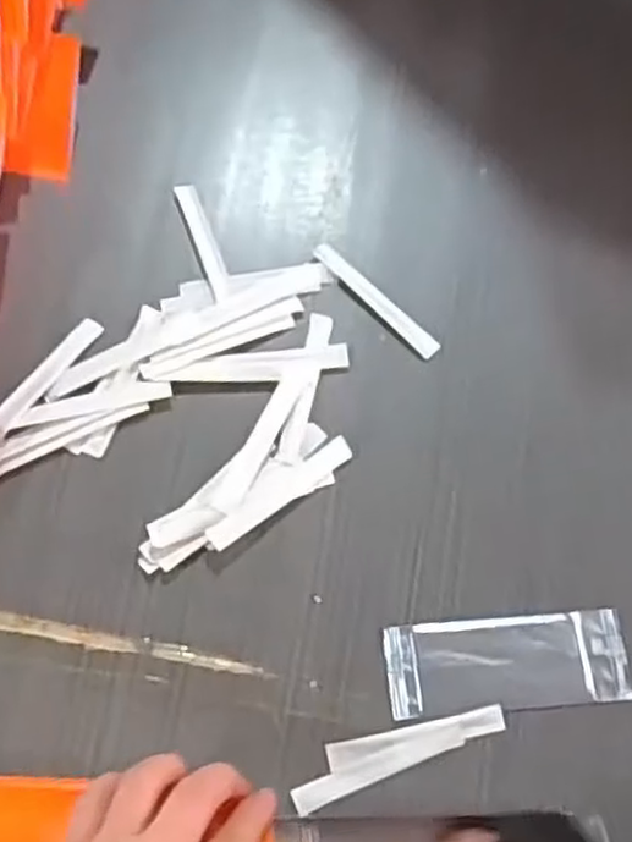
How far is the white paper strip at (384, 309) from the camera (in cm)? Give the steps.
Edge pixels: (315, 248), (435, 355)
Actual size ≈ 9.3 cm
Size in the image = sqrt((435 - 315)^2 + (355 - 248)^2) = 161 px
Focal length ≈ 870 px
Distance = focal length * actual size / size in the image = 870 * 9.3 / 161 = 50.3 cm
